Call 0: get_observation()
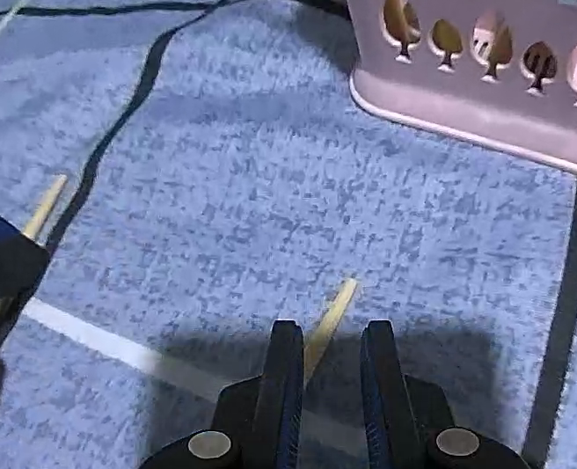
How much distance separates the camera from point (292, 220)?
approximately 158 mm
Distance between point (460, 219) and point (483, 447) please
approximately 80 mm
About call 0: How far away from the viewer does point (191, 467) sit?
approximately 75 mm
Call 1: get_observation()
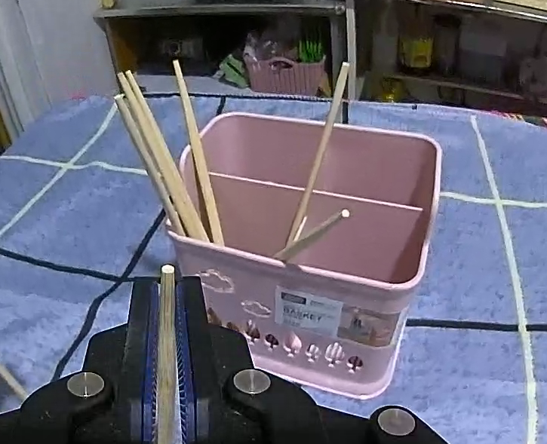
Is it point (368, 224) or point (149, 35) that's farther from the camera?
point (149, 35)
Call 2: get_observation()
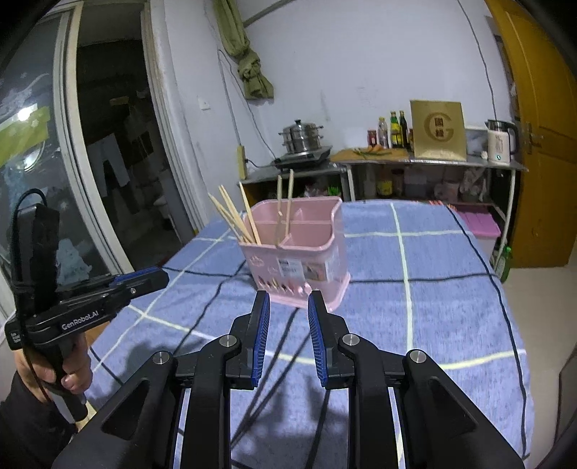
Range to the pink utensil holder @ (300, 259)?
approximately 288 mm
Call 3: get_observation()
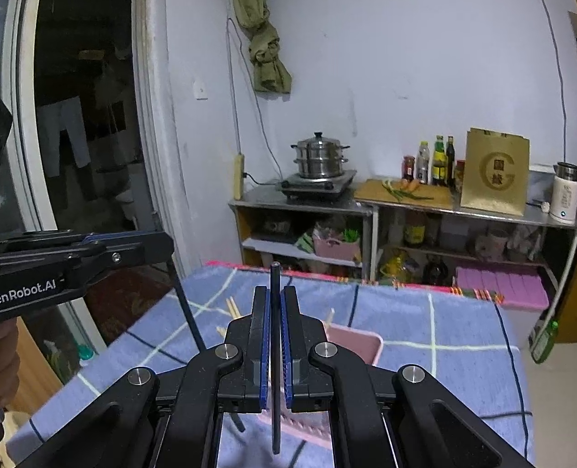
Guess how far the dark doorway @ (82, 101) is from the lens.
approximately 2031 mm
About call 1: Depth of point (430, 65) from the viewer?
approximately 1385 mm
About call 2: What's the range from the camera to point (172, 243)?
approximately 2553 mm
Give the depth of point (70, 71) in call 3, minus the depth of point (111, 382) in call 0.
1651 mm
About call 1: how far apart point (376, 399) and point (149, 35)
approximately 1396 mm
